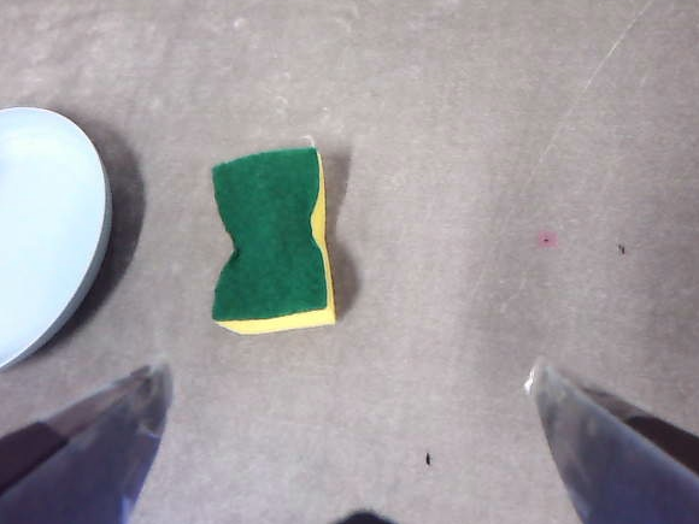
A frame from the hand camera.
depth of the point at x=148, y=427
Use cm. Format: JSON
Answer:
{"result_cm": 9.6}
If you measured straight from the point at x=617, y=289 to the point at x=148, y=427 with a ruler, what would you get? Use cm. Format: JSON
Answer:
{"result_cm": 25.1}
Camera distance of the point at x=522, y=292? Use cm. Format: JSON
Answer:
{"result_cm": 29.0}
